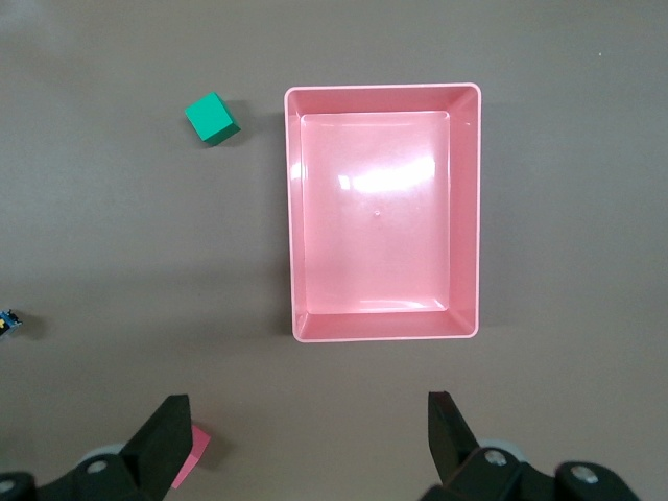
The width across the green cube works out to 5.2 centimeters.
